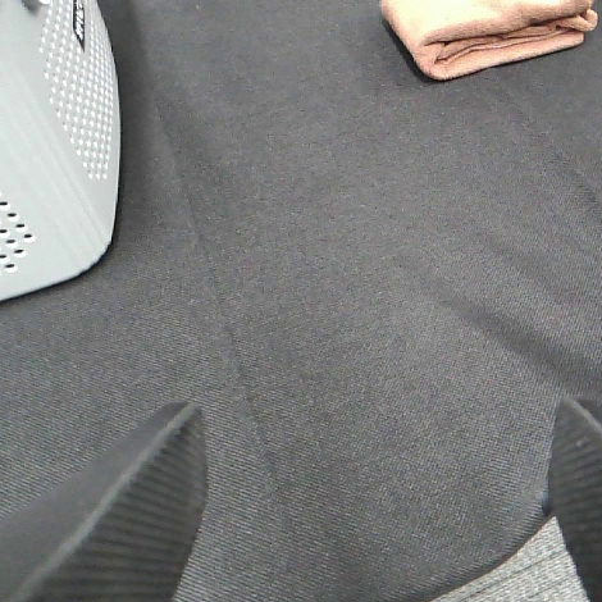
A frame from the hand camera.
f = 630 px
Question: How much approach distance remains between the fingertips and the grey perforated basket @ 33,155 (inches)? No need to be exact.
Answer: Approximately 10 in.

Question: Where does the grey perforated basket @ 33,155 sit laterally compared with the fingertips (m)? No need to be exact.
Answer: Left 0.18 m.

